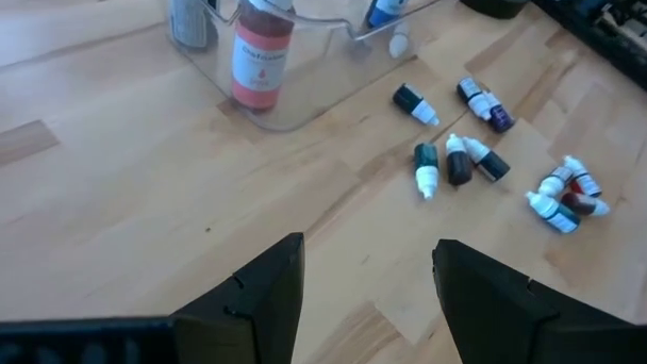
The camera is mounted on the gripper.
**From the camera's view, which way should the gripper move to get away from the printed white label at <256, 63>: left or right?
1) left
2) right**
2

**Which direction, right or left, do you sweep the pink-labelled bottle at <264, 30> to get it closer to the gripper, as the camera sees it?
1) left
2) right**
2

